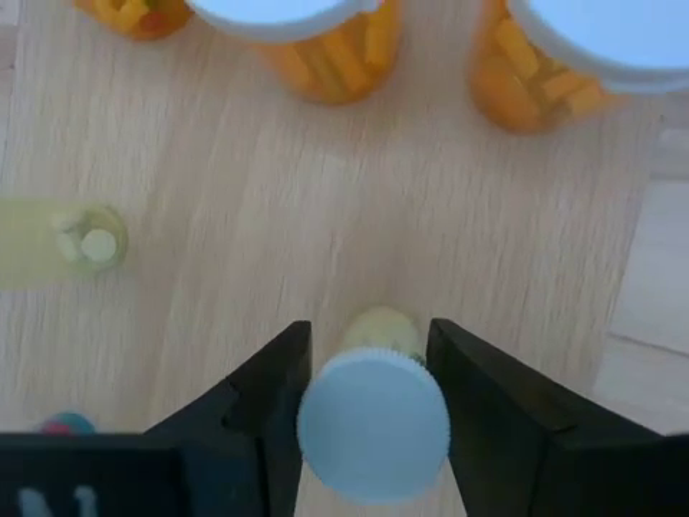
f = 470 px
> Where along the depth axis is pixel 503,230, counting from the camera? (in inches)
5.3 inches
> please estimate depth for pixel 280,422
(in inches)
2.7 inches
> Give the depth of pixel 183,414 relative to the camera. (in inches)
2.5 inches
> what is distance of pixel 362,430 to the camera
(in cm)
7.9 centimetres
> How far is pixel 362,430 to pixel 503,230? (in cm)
7.9 centimetres
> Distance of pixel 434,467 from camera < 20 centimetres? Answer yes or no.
yes
